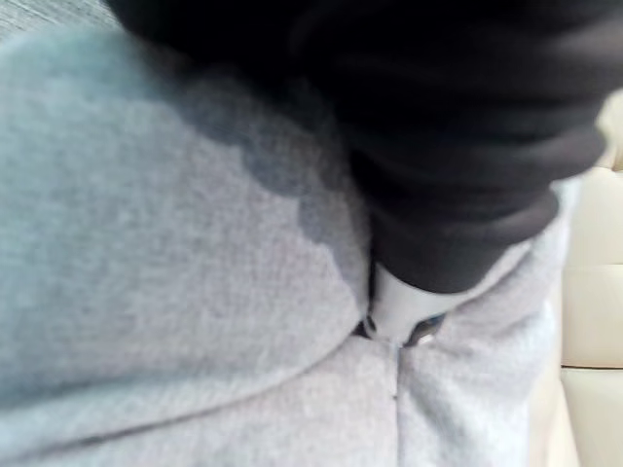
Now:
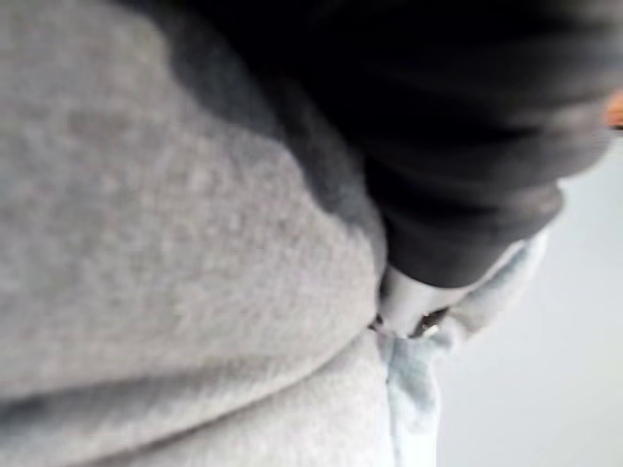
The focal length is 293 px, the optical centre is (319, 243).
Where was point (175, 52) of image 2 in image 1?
moved
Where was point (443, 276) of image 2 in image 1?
on the gripper
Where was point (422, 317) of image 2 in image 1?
on the gripper
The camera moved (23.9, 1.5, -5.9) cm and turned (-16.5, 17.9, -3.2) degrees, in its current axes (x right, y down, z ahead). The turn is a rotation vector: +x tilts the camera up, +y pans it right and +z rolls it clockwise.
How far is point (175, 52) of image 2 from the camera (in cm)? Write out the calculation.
Same point in image 1: it moved, so can't triangulate
Depth ≈ 4.6 cm
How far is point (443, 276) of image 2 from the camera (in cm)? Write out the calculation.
Same point in image 1: it moves with the camera, so can't triangulate
Depth ≈ 6.7 cm
